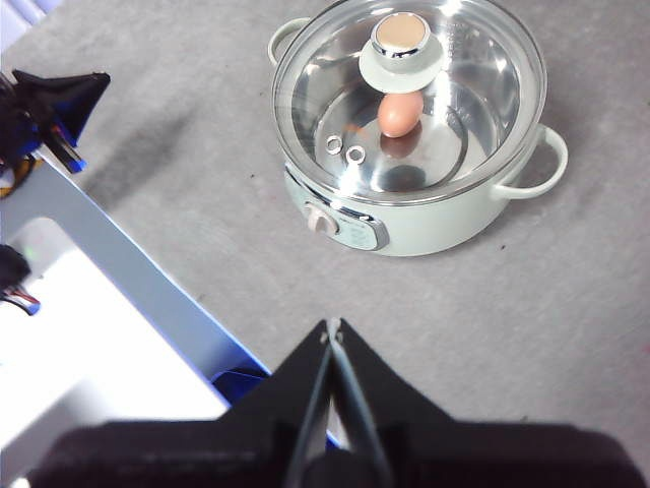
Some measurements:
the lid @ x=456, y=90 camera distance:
48.0 cm
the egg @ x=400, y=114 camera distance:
45.6 cm
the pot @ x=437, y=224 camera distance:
39.3 cm
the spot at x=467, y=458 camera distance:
5.3 cm
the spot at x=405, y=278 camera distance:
48.2 cm
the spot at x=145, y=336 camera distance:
50.4 cm
